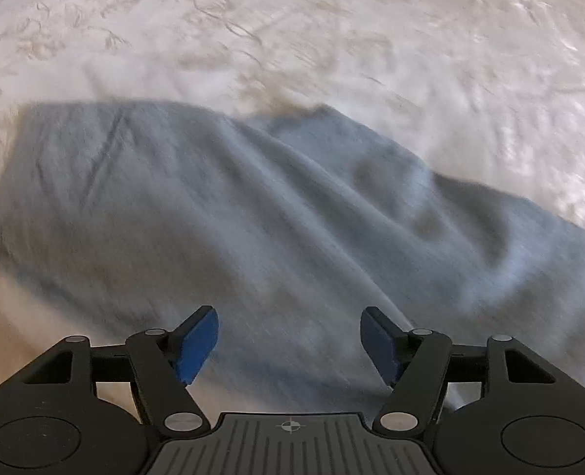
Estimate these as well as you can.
Does the grey pants at column 273, row 217 lie farther from the camera than the cream bedspread at column 342, row 12?
no
What distance separates the cream bedspread at column 342, row 12 from the grey pants at column 273, row 217? I need it in millimeters. Number only.
293
Give me the range from the camera to pixel column 459, row 318. I need it in millimeters. Number only.
245
